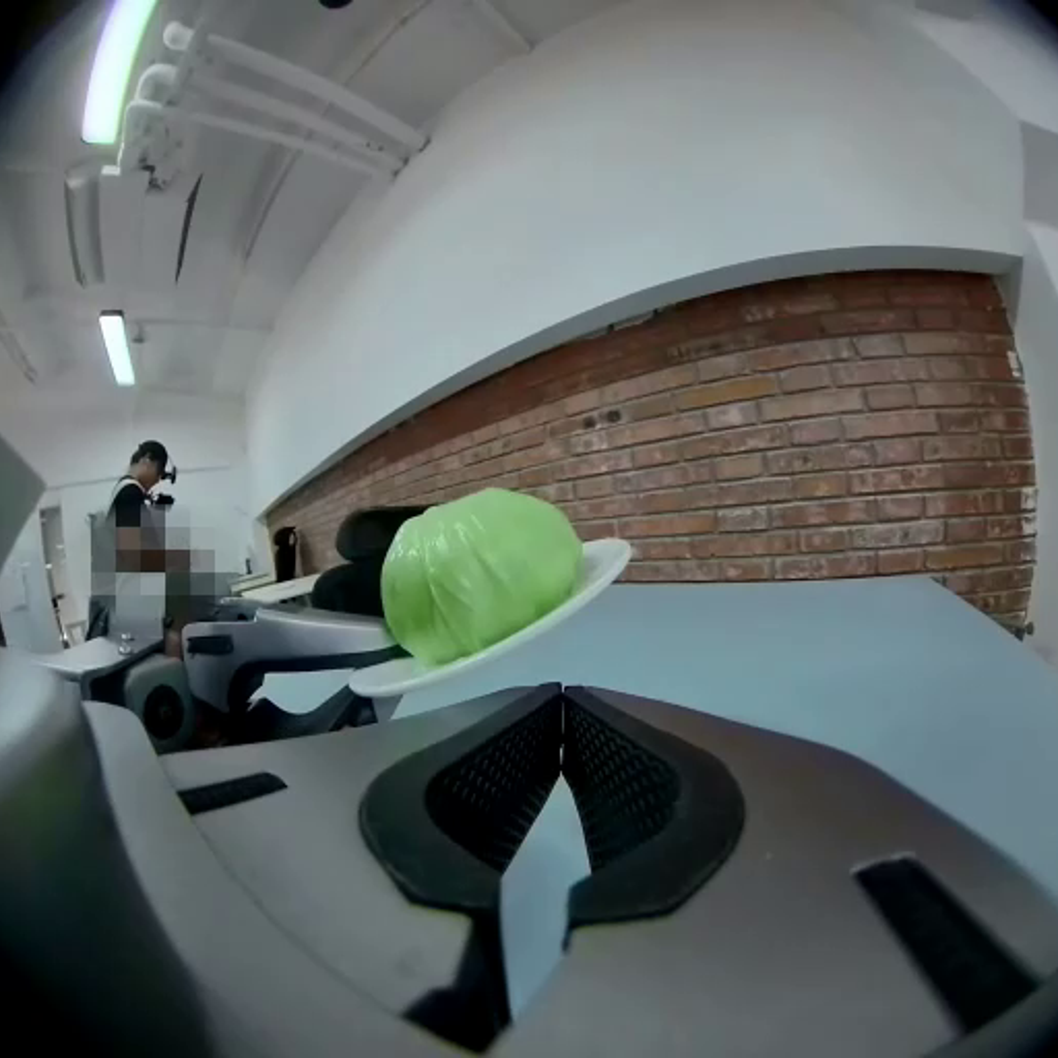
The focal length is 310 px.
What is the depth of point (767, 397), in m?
0.57
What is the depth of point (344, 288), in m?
1.16
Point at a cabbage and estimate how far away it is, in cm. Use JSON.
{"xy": [478, 571], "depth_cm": 10.2}
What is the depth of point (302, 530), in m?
2.13
